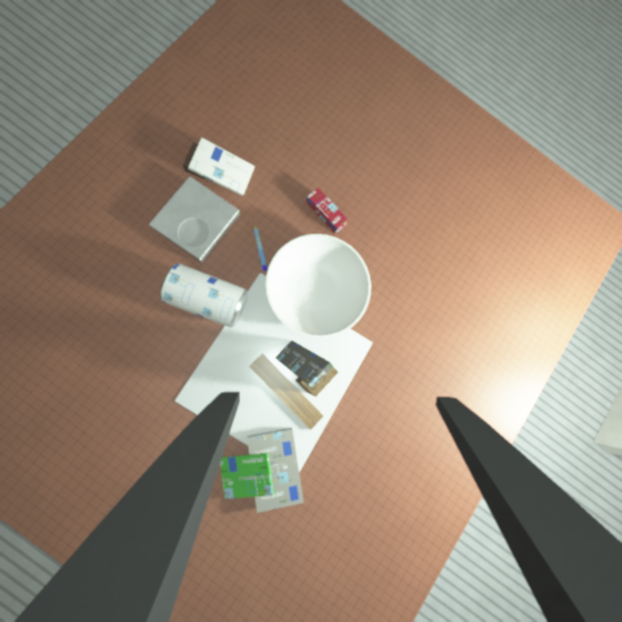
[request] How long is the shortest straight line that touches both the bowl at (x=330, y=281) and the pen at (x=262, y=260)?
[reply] 2.5cm
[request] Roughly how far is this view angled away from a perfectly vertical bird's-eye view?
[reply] 12°
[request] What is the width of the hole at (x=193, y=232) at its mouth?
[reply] 5.1cm
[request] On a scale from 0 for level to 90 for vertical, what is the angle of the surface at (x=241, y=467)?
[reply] 23°
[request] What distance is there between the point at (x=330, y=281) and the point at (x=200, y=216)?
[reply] 24.7cm
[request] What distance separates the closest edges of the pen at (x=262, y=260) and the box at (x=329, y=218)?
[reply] 10.1cm
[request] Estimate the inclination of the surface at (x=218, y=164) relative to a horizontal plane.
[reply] 16°
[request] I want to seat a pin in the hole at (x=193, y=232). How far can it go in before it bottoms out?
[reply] 0.6cm
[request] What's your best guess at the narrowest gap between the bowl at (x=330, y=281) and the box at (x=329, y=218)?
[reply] 3.1cm
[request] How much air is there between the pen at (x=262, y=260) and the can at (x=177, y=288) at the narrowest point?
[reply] 5.5cm
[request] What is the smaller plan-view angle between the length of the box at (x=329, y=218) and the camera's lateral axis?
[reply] 47°
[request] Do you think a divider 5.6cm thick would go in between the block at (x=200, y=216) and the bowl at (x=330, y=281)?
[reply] Yes
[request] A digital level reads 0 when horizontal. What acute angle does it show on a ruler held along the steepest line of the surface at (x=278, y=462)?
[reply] 0°
